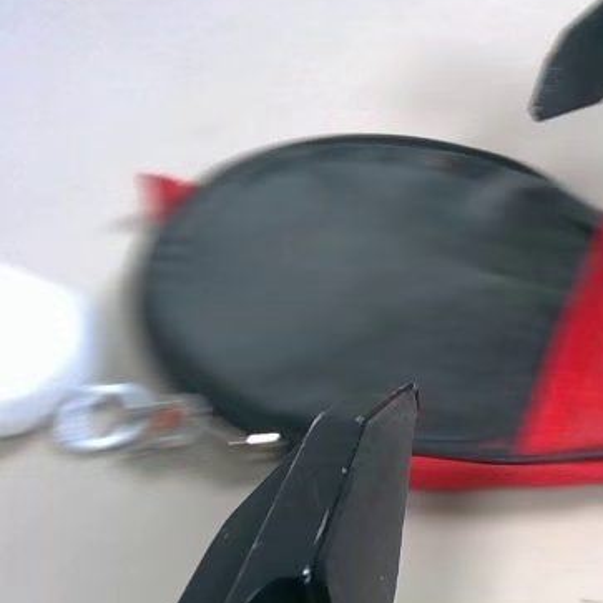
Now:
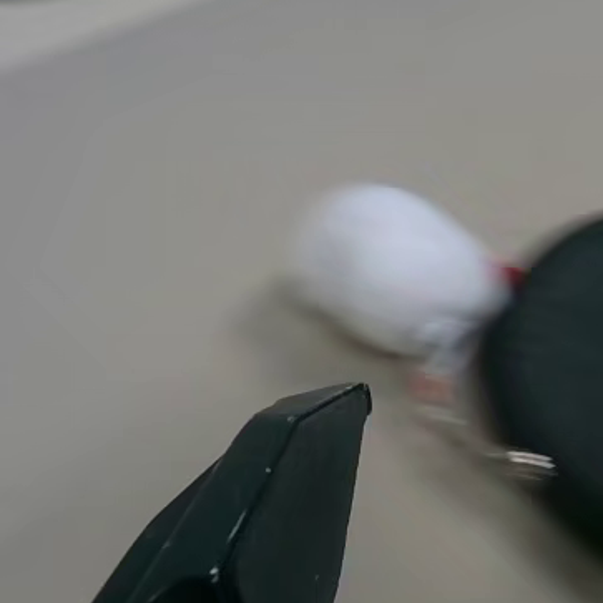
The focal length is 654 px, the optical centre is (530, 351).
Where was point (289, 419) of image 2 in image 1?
on the gripper
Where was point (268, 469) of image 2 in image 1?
on the gripper
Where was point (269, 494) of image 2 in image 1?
on the gripper
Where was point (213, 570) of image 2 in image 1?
on the gripper
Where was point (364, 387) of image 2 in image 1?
on the gripper
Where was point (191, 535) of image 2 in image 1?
on the gripper
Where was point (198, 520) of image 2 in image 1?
on the gripper
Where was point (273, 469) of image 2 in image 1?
on the gripper
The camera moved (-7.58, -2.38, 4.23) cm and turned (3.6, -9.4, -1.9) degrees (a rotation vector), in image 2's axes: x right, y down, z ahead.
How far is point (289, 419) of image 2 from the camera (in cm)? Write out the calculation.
Match in image 1: it moves with the camera, so can't triangulate
Depth ≈ 7.7 cm
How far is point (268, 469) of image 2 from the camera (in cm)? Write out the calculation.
Match in image 1: it moves with the camera, so can't triangulate
Depth ≈ 6.9 cm
